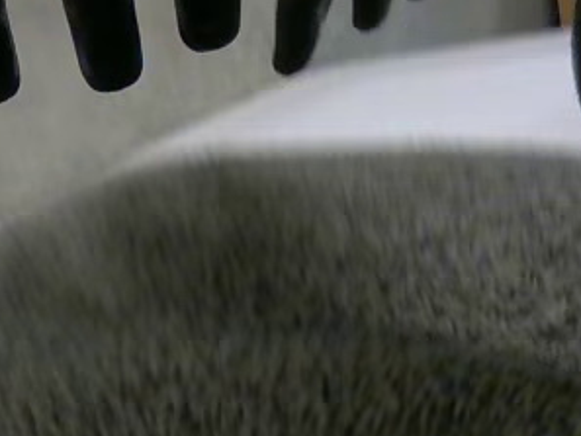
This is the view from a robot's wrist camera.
- the spot at x=392, y=45 range from camera: 1.063 m
- the spot at x=51, y=55 range from camera: 0.720 m
- the spot at x=149, y=55 range from camera: 0.795 m
- the spot at x=261, y=118 range from camera: 0.780 m
- the spot at x=276, y=98 range from camera: 0.858 m
- the spot at x=306, y=100 range from camera: 0.807 m
- depth at the spot at x=71, y=169: 0.734 m
